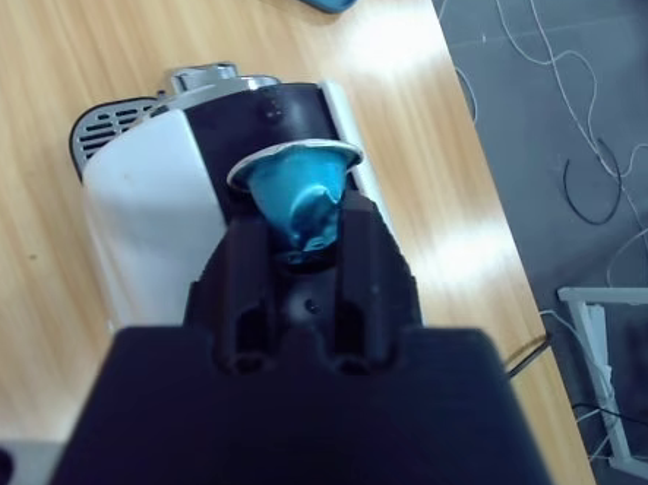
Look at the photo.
In three-dimensional space, how far apart are the blue capsule at pixel (297, 190) and point (50, 310), in centimetres? Answer: 24.5 centimeters
In three-dimensional space, how far apart are point (634, 189) and point (442, 66), in centimetres? Answer: 210.0 centimeters
In three-dimensional space, how far apart are point (47, 31) and point (319, 196), in centimetres? Answer: 29.7 centimeters
In three-dimensional space, how far apart are point (275, 126) and point (15, 431), in centimetres? Answer: 27.1 centimeters
From the camera's point of view, is point (634, 189) or point (319, 196) farther away? Answer: point (634, 189)
